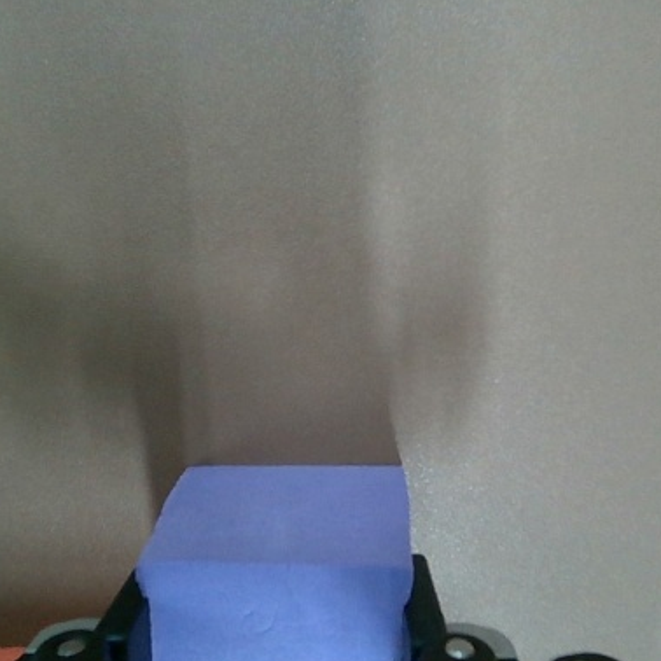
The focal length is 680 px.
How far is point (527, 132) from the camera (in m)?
0.17
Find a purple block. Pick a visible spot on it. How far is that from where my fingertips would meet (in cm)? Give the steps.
Where the fingertips would meet: pixel (283, 613), depth ~ 16.4 cm
Purple block: pixel (275, 572), depth ~ 12.9 cm
Forward = object depth - fingertip depth = 12.9 - 16.4 = -3.5 cm
Right of the fingertips ~ 0.1 cm
Down from the fingertips ~ -2.1 cm
Straight-line distance = sqrt(forward**2 + right**2 + down**2) = sqrt((-3.5)**2 + 0.1**2 + (-2.1)**2) = 4.1 cm
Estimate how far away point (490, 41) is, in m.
0.16
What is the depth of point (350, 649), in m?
0.13
